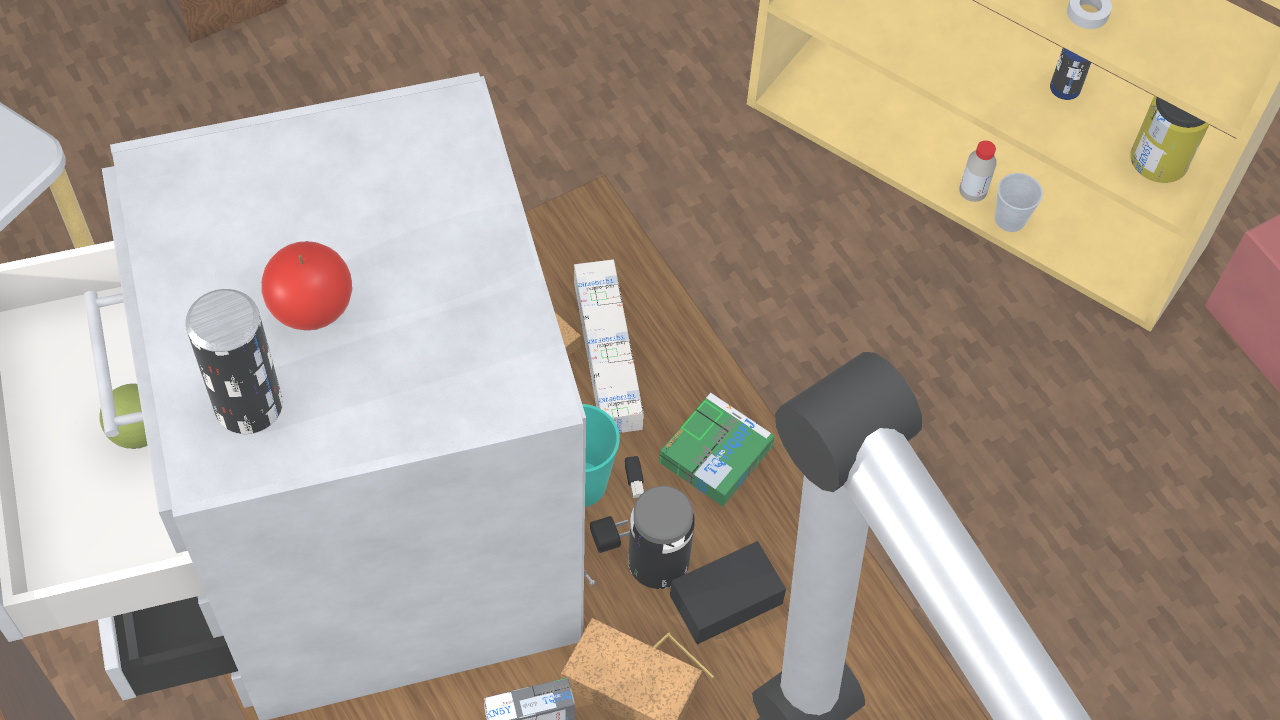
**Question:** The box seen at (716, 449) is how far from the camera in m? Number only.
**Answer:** 1.94

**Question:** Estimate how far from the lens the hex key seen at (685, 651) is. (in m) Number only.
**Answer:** 1.85

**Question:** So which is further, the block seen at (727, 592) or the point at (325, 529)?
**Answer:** block seen at (727, 592)

